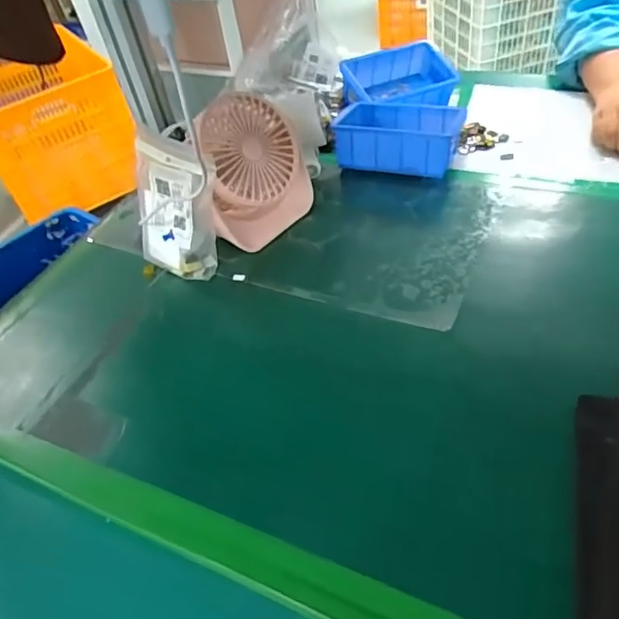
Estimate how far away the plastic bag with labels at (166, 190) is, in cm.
52.4
